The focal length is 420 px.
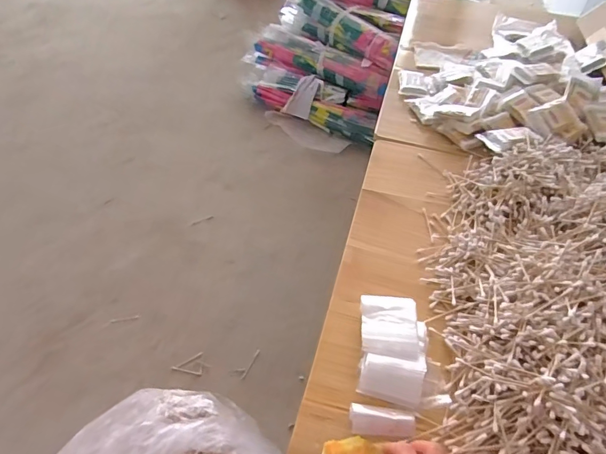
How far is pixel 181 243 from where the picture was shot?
120.5 centimetres

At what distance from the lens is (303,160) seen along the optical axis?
4.643ft

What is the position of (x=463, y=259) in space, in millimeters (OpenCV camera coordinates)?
(219, 45, 578)

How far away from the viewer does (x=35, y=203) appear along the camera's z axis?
1214mm

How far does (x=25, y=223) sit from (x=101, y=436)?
70.8 centimetres

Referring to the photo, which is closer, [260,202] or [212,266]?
[212,266]

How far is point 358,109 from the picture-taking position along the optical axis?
1450mm

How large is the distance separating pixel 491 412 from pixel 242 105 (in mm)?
1455

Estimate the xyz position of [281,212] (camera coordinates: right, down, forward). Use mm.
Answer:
(-65, -45, 1301)

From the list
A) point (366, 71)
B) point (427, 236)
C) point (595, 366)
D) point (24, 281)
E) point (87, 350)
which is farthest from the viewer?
point (366, 71)

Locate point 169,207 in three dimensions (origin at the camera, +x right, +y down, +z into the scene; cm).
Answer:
(-40.2, -5.9, 127.5)

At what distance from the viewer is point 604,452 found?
0.406m

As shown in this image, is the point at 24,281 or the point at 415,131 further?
the point at 24,281

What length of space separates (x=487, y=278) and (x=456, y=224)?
0.107 metres

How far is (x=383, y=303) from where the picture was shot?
20.77 inches

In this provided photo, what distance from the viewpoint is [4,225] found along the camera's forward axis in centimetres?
116.7

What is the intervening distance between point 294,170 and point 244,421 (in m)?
0.801

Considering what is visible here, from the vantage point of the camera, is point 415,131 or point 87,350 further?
point 87,350

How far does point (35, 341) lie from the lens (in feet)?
3.343

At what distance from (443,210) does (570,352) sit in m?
0.266

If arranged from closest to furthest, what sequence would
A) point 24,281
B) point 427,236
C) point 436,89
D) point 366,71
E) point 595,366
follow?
1. point 595,366
2. point 427,236
3. point 436,89
4. point 24,281
5. point 366,71

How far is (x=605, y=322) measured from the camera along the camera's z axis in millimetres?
477

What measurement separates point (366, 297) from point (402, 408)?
0.436 ft
